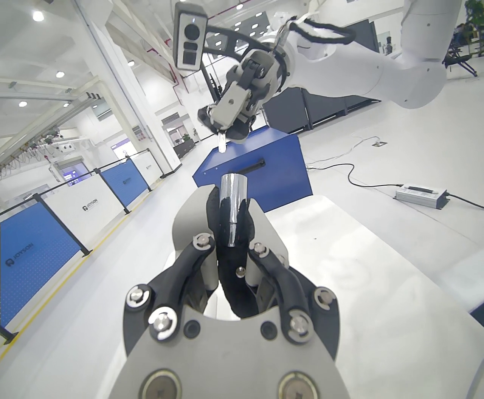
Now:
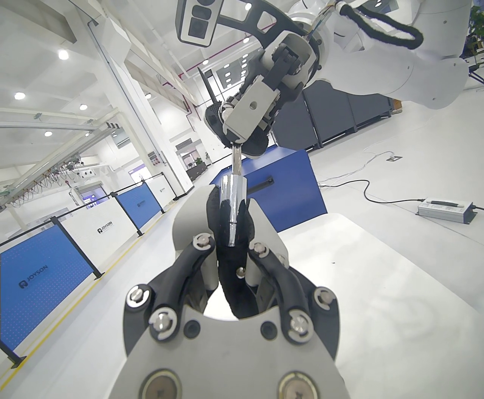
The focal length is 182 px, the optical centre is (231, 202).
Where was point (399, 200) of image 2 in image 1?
[379, 184]
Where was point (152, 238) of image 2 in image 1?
[140, 216]
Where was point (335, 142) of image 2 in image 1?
[325, 124]
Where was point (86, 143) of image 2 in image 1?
[65, 115]
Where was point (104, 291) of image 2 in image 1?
[93, 267]
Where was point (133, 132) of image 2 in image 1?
[116, 103]
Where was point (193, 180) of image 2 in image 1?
[180, 158]
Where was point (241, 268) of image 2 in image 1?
moved
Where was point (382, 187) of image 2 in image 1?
[366, 171]
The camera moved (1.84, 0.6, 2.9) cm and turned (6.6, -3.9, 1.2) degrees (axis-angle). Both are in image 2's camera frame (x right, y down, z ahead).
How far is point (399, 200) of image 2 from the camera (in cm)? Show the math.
Match in image 1: (379, 184)
Lens distortion: too large to triangulate
Depth ≈ 138.9 cm
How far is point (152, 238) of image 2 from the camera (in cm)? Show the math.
Match in image 1: (140, 216)
Lens distortion: small
Corrected for the turn = (140, 216) rotated by (-6.6, 3.9, -1.2) degrees = (154, 238)
Parallax in x = 154 − 152 = 2 px, too small to triangulate
Depth ≈ 364.8 cm
